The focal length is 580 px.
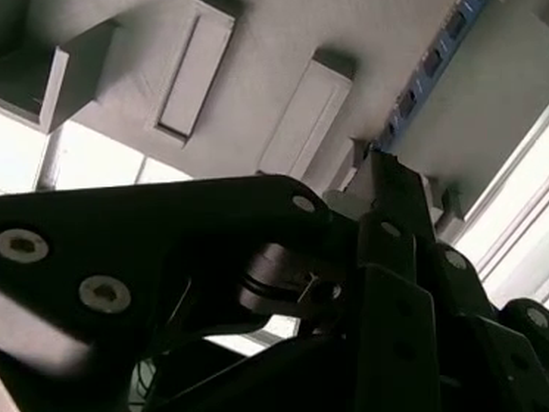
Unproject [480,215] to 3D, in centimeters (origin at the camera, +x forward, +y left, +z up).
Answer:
(25.3, -9.2, -0.4)

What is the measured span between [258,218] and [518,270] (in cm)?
20.0

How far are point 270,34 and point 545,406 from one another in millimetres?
176

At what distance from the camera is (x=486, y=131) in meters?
0.228

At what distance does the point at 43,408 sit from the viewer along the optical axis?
70 mm

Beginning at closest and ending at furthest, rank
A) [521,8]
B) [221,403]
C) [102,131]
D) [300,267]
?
[221,403]
[300,267]
[521,8]
[102,131]

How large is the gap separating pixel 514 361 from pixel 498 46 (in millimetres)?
156

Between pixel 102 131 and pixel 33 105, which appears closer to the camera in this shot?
pixel 33 105

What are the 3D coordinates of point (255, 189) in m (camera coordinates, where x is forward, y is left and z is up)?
(0.112, 0.003, 0.003)

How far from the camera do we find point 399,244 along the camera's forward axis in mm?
115

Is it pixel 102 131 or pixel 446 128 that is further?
pixel 102 131

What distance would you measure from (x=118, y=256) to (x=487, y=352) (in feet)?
0.189

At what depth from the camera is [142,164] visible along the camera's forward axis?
0.882 feet

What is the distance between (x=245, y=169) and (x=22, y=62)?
0.309 ft

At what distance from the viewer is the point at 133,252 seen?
8.5 centimetres

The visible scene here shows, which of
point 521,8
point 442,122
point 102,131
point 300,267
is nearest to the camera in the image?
point 300,267

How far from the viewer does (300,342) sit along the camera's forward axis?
87 millimetres

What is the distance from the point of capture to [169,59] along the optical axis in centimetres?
22.3

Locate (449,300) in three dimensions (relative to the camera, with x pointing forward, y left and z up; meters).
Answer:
(0.107, -0.033, -0.018)

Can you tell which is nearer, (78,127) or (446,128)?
(446,128)

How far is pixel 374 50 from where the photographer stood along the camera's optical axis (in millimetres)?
220

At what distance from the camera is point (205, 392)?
73mm

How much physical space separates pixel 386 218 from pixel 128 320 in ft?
0.219
